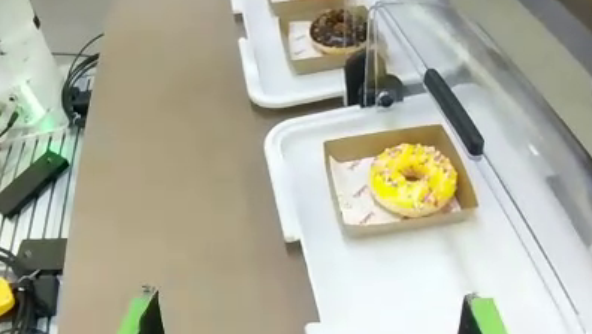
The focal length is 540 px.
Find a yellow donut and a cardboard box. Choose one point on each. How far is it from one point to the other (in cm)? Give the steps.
Yellow donut: pixel (411, 175), depth ~ 57.6 cm
Cardboard box: pixel (341, 150), depth ~ 62.2 cm
Gap across the image ~ 7.7 cm
Depth gap = 62.2 - 57.6 = 4.6 cm
Distance = sqrt(gap across the image**2 + depth gap**2) = sqrt(7.7**2 + 4.6**2) = 9.0 cm
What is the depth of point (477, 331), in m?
0.128
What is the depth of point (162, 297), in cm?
53.5
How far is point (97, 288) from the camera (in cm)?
55.1
